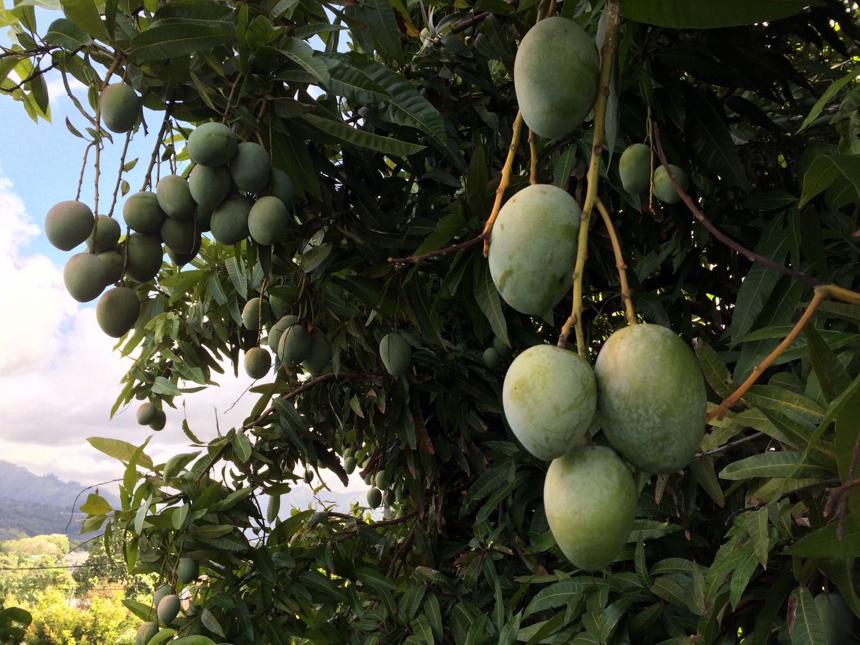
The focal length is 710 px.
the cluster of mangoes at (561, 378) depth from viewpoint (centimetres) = 53.9
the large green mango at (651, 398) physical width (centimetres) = 8.2
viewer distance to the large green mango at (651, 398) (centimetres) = 53.0
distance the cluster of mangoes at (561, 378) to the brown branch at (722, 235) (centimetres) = 16.5
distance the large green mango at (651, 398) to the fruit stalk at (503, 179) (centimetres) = 21.2
